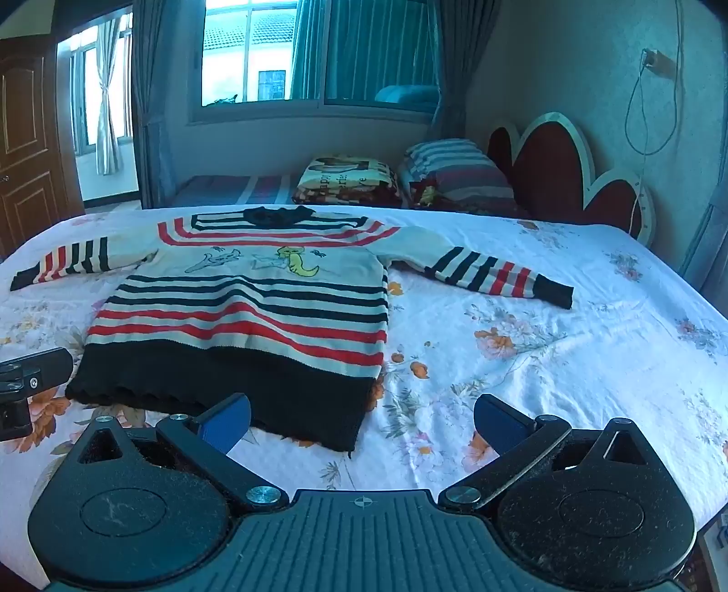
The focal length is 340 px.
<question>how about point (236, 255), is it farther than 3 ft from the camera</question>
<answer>No</answer>
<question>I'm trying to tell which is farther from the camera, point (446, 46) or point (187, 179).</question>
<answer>Point (187, 179)</answer>
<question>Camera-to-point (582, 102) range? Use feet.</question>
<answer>3.7 ft</answer>
